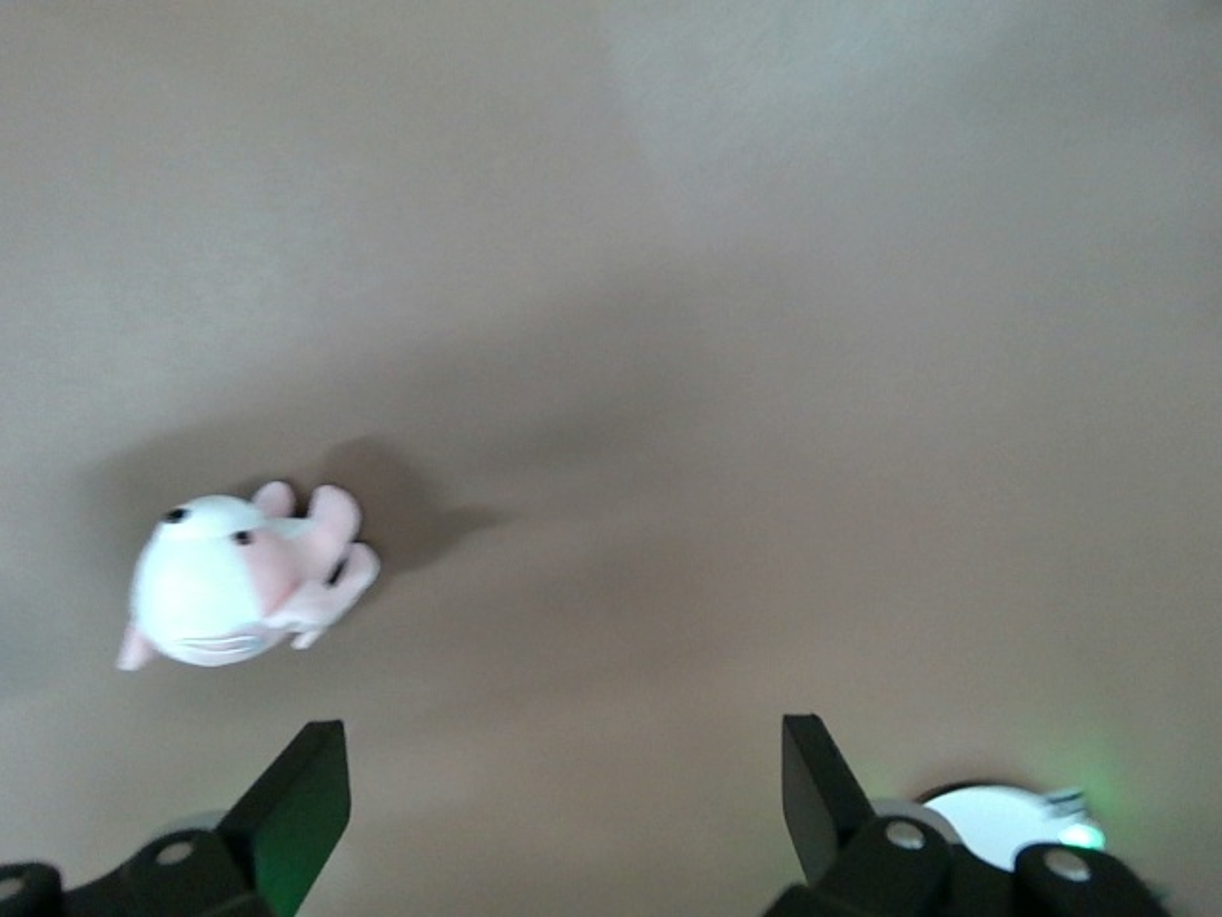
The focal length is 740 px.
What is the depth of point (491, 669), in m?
0.659
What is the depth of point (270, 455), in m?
0.605
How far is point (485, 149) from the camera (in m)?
0.497
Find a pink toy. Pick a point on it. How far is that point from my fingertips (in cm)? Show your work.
Where the fingertips would meet: at (566, 730), depth ≈ 16.4 cm
Pink toy: at (235, 574), depth ≈ 48.0 cm
Forward = object depth − fingertip depth = 48.0 − 16.4 = 31.6 cm
Right of the fingertips ≈ -23.7 cm
Down from the fingertips ≈ 1.4 cm
Total distance = √(forward² + right² + down²) = √(31.6² + (-23.7)² + 1.4²) = 39.5 cm
